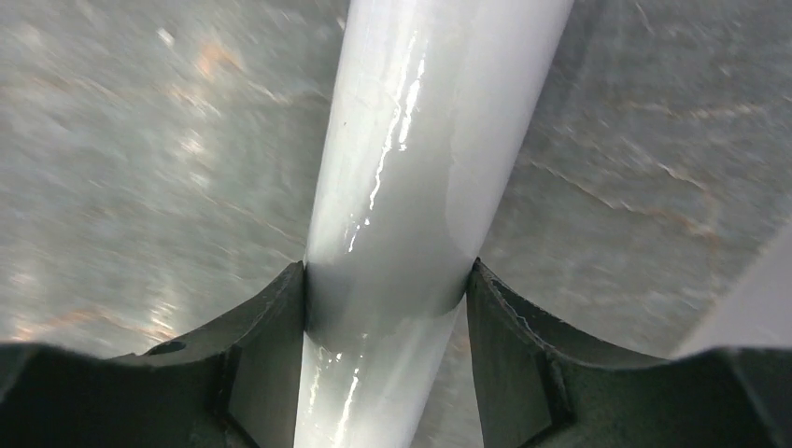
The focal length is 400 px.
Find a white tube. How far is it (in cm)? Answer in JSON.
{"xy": [446, 60], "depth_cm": 10.1}
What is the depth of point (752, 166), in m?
0.17
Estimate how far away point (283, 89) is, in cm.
16.9
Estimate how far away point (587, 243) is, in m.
0.19
